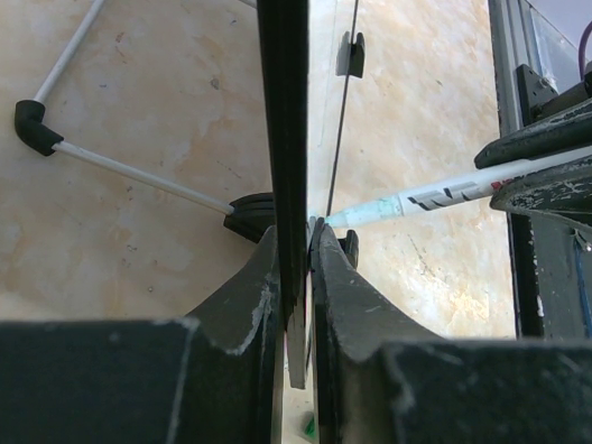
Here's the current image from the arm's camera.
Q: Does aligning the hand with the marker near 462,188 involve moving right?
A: Yep.
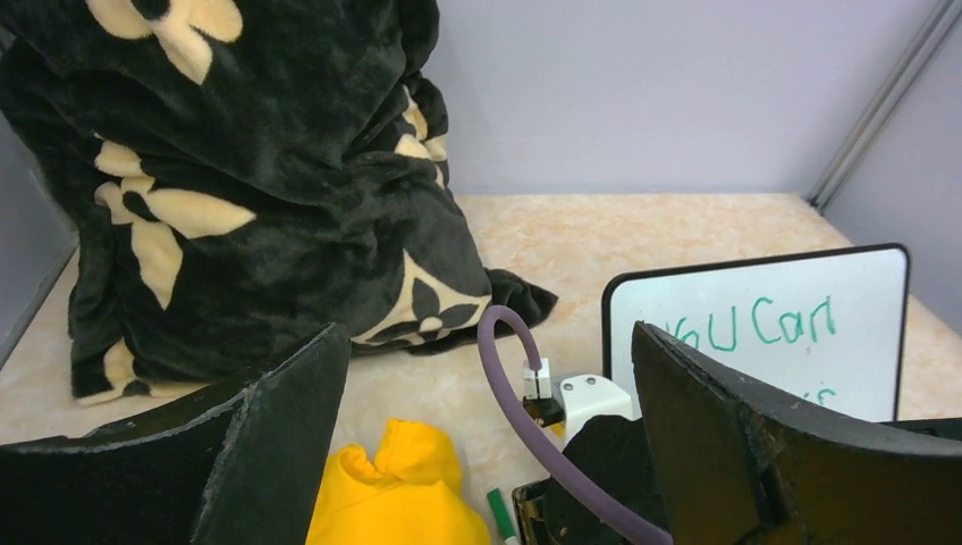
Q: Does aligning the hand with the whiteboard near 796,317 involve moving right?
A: Yep.
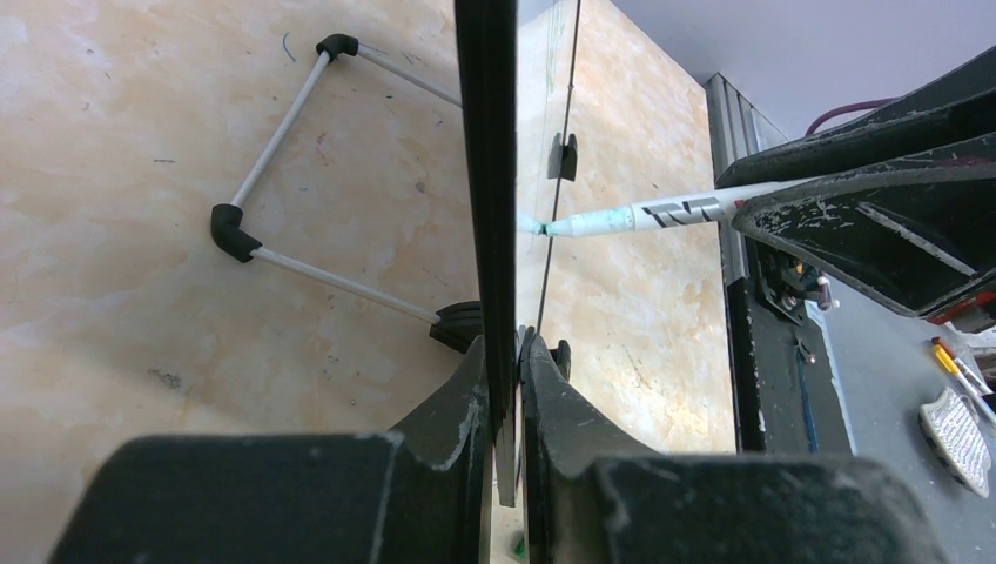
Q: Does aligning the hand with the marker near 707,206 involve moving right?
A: Yep.
